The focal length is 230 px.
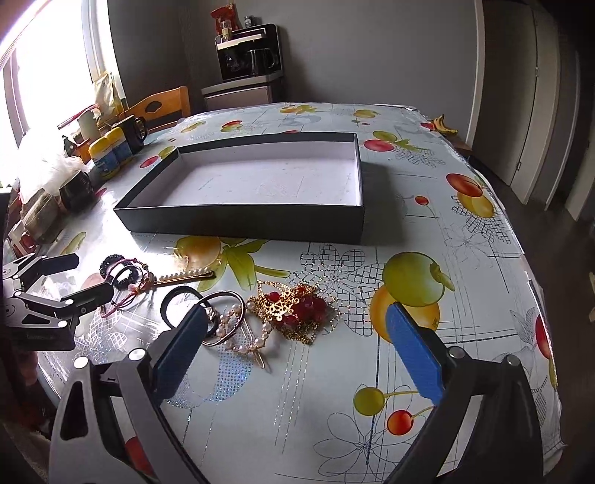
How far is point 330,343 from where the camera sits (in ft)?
0.460

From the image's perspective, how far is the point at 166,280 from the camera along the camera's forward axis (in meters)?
0.188

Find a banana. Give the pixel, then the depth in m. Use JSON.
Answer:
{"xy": [439, 124], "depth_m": 0.905}

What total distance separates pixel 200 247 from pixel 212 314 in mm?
84

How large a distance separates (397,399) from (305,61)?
155.2 centimetres

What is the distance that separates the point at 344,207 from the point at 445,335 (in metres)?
0.123

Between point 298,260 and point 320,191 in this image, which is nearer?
point 298,260

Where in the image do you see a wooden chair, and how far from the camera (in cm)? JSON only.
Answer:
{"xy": [163, 105], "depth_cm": 69.9}

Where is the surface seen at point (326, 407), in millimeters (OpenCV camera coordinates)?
(19, 97, 111)

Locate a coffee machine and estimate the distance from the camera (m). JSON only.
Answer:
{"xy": [249, 55], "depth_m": 0.975}

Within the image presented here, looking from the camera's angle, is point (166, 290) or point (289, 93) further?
point (289, 93)

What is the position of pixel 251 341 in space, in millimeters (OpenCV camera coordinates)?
(-30, 67, 145)

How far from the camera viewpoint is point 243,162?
1.071ft

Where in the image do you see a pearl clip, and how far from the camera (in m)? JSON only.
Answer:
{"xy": [256, 335], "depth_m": 0.149}

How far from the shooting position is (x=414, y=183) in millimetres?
254

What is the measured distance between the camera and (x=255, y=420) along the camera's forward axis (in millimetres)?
107

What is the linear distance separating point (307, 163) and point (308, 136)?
3.9cm

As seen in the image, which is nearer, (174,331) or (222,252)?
(174,331)

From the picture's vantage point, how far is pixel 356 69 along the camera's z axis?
1047 millimetres

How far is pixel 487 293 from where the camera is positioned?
0.463 feet

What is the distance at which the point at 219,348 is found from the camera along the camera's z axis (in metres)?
0.143

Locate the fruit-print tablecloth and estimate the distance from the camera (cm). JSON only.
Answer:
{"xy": [428, 230], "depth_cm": 19.8}
